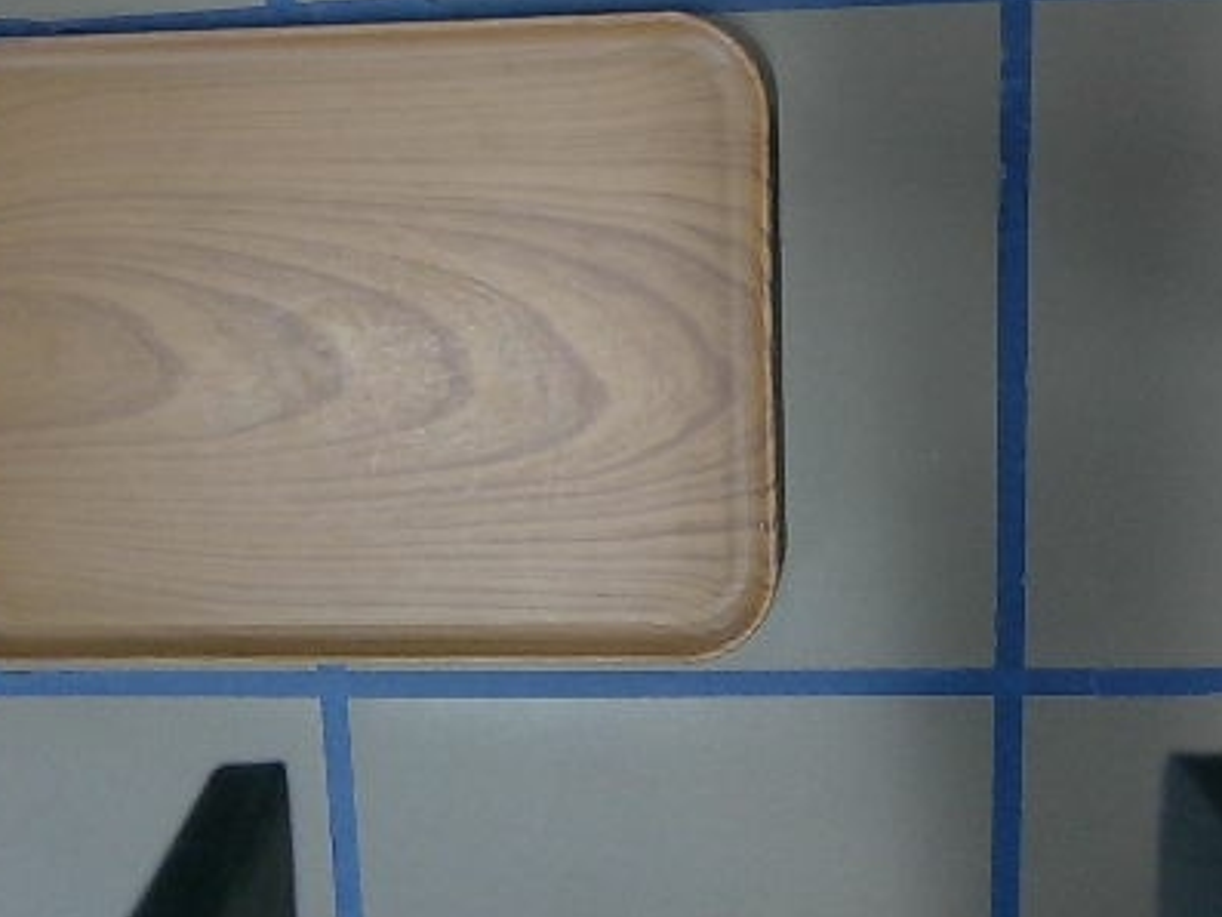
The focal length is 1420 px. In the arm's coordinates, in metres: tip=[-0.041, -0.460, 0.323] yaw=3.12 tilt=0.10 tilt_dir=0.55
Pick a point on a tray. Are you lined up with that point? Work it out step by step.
Tray: pixel (355, 340)
Going straight down, the gripper lands at: (727, 296)
Gap right in the image: about -0.129 m
Gap up in the image: about -0.016 m
Image right, in the arm's axes = (cos(yaw), sin(yaw)) = (cos(3.12), sin(3.12)) = (-1.000, 0.022)
Image up, in the arm's axes = (-sin(yaw), cos(yaw)) = (-0.022, -1.000)
Move = gap right * image right + gap up * image up = -0.129 * (-1.000, 0.022) + (-0.016) * (-0.022, -1.000) = (0.129, 0.013) m
Target = tip + move = (-0.041, -0.460) + (0.129, 0.013) = (0.088, -0.447) m
Length of the move = sqrt(0.129^2 + 0.013^2) = 0.130 m
Lined up (within 0.02 m)? 0.130 >= 0.02, so no
